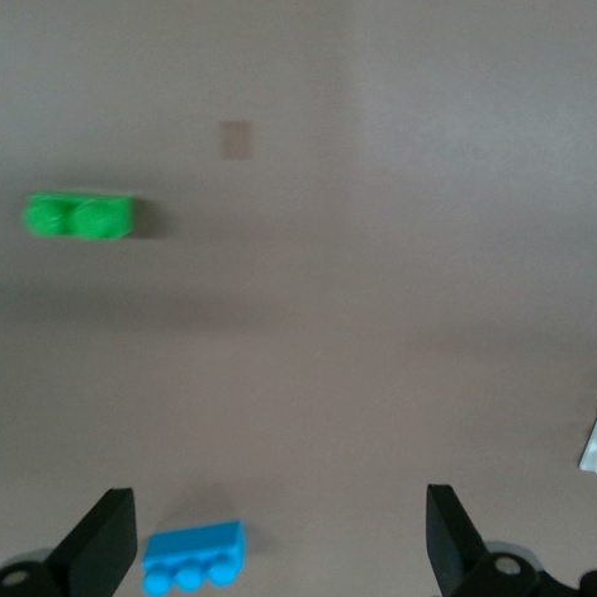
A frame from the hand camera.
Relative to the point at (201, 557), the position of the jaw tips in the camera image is higher.
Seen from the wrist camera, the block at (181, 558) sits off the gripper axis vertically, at 0.204 m down.
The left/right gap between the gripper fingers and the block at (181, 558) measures 0.118 m left.
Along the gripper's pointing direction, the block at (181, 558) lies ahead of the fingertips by 0.290 m.
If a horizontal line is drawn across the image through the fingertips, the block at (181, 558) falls below it.
